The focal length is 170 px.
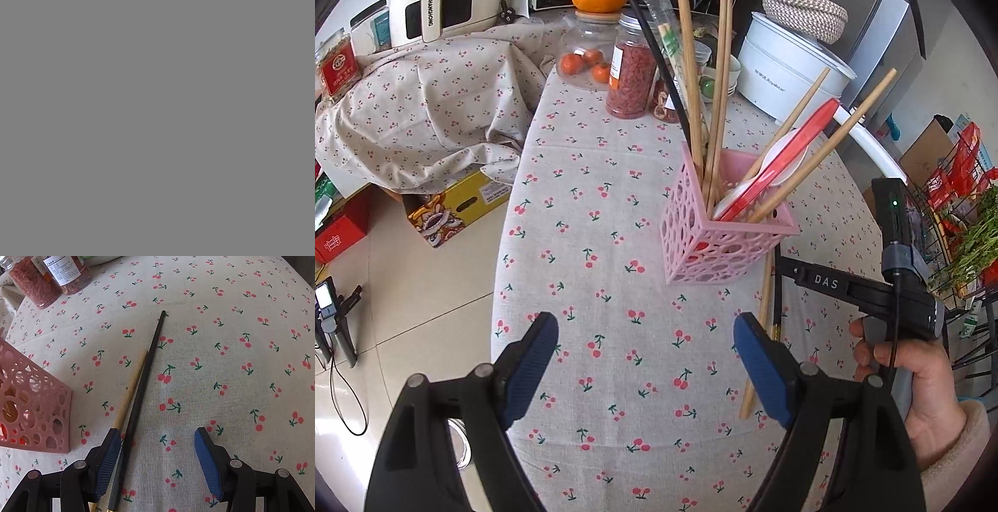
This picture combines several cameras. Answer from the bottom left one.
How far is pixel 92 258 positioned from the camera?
0.698 feet

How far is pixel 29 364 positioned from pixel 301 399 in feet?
0.76

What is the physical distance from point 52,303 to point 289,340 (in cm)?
35.0

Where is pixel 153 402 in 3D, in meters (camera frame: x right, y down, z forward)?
(-0.003, 0.015, 0.139)

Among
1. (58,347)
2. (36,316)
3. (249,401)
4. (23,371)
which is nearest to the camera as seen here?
(23,371)

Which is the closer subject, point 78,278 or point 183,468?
point 183,468

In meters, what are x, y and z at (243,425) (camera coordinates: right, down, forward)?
(0.068, 0.032, 0.118)

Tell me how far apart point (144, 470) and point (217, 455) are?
0.205 ft

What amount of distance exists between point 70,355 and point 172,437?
14.2 centimetres

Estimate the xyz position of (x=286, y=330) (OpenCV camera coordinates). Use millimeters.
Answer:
(143, -61, 142)

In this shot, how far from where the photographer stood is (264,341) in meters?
0.14

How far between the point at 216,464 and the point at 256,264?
0.29 m

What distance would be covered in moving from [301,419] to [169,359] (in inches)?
5.39

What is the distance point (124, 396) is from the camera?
0.467ft

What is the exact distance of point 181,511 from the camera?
101mm

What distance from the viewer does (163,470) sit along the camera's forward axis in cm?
11.7

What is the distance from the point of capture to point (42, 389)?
115 millimetres

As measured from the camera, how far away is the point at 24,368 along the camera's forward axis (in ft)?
0.32

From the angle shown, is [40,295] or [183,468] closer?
[183,468]

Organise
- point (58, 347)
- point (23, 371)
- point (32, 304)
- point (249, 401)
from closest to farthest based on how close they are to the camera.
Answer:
point (23, 371) < point (249, 401) < point (58, 347) < point (32, 304)

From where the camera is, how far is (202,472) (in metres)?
0.11

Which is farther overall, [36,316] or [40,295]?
[36,316]

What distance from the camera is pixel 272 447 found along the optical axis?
4.17 inches
